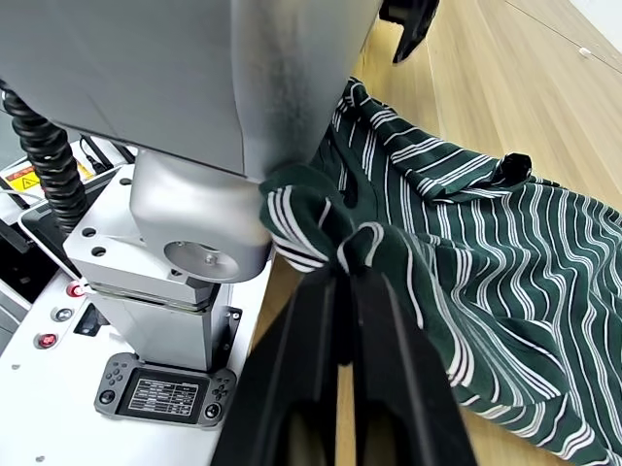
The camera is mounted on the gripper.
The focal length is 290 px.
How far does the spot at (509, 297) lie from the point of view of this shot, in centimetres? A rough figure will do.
22 cm
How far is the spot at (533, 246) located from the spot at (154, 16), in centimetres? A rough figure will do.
30 cm
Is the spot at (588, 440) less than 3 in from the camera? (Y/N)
N
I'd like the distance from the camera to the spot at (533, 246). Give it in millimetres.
258 mm
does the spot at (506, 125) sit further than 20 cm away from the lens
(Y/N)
Y
